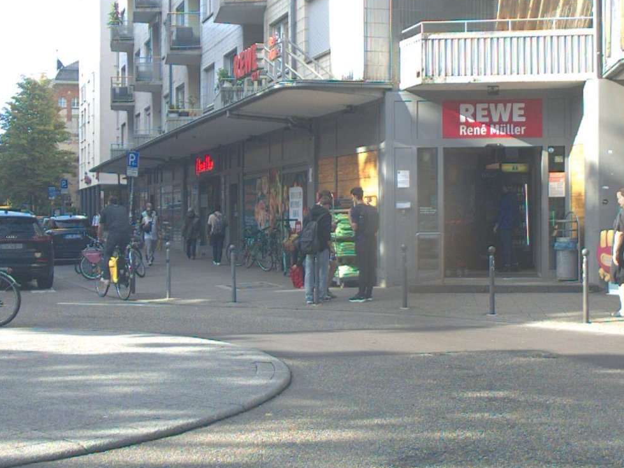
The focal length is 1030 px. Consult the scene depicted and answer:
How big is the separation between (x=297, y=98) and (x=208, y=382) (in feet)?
39.3

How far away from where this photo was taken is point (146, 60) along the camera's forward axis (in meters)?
45.2

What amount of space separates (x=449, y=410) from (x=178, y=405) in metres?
1.98

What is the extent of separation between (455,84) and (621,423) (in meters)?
11.7

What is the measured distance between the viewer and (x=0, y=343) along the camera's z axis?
10.8m

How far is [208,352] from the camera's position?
33.7 ft

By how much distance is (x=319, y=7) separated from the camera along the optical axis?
71.7 feet

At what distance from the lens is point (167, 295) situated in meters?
19.1

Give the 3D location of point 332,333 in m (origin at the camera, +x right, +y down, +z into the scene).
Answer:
(0.24, 1.12, 12.30)

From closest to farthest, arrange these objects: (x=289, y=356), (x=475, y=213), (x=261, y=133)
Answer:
1. (x=289, y=356)
2. (x=475, y=213)
3. (x=261, y=133)

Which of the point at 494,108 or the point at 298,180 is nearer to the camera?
the point at 494,108

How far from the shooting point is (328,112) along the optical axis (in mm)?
21930

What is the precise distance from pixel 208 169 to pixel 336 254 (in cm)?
1746

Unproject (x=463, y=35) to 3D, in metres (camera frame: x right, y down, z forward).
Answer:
(2.66, -3.33, 18.05)

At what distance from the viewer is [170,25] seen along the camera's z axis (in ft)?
125

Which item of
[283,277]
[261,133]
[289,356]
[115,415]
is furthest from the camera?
[261,133]

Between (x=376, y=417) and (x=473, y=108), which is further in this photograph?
(x=473, y=108)

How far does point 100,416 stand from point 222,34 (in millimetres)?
24145

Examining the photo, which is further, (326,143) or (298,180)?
(298,180)

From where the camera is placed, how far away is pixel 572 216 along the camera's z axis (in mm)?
18689

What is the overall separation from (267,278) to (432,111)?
5563 millimetres

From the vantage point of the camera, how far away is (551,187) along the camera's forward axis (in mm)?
18757

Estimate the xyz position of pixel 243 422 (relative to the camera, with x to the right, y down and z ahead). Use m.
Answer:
(-0.47, 1.24, 7.15)
